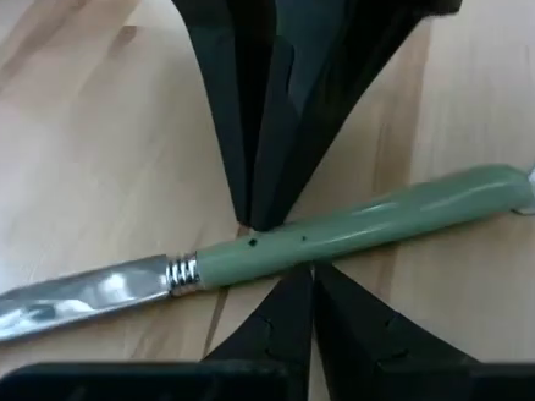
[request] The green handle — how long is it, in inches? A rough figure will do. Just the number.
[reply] 3
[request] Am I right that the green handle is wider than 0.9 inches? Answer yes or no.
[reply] No.
